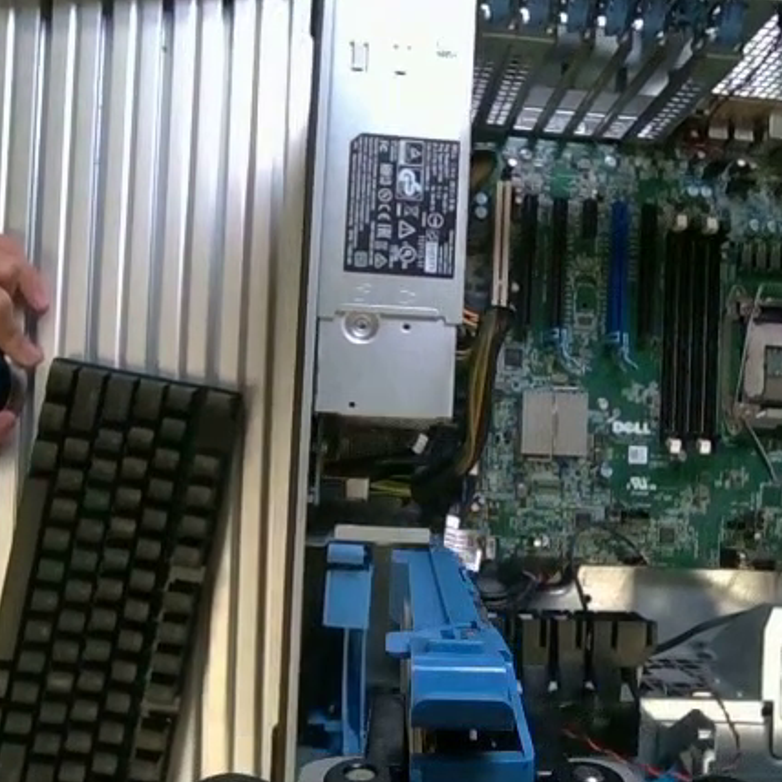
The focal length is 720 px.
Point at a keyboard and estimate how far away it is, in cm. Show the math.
Pixel: (99, 605)
Edge pixels: (0, 610), (190, 652)
Size in the image = √((190 − 0)² + (652 − 610)²) = 195 px
Physical size ≈ 12.0 cm
Depth = focal length × physical size ÷ size in the image = 720 × 12.0 ÷ 195 = 44.3 cm
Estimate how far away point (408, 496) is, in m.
0.407
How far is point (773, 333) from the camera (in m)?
0.491
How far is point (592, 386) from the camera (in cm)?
48.0
